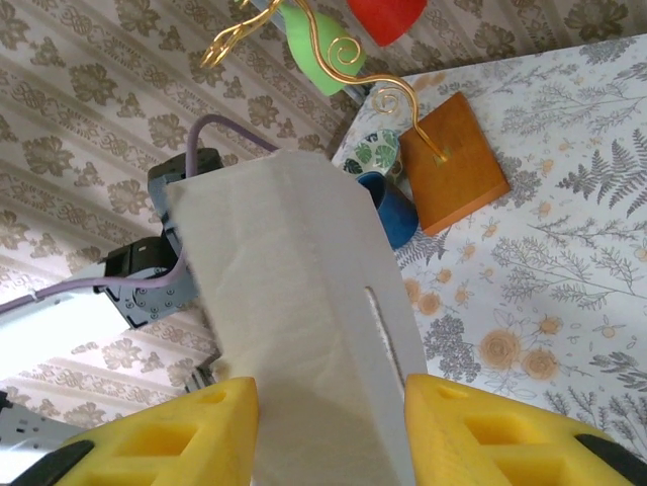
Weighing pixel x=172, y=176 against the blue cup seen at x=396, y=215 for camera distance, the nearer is pixel x=172, y=176.
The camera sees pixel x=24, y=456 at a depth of 40cm.
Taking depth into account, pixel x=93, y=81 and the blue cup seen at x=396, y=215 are 55cm apart.
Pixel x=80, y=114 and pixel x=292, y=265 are 73cm apart.
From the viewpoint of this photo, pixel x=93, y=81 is 65cm away.
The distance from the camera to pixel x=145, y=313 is 37cm.
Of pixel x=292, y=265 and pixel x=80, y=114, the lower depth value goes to pixel x=292, y=265.
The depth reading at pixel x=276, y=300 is 9cm.
